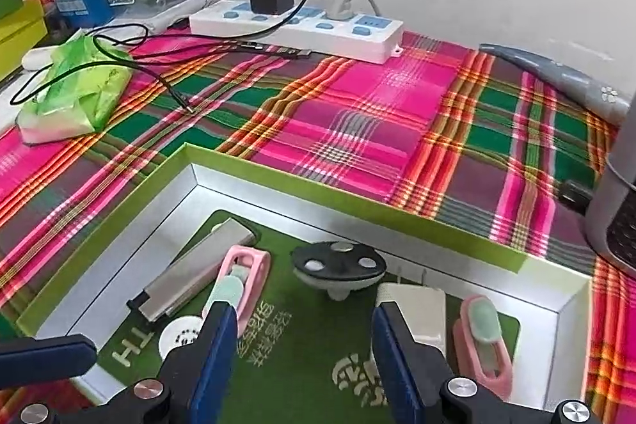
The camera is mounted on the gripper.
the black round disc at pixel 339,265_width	3.0 centimeters
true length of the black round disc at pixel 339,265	4.3 centimeters
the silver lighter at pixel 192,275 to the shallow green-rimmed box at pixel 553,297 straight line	18.8 centimeters
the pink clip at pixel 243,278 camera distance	18.4 centimeters
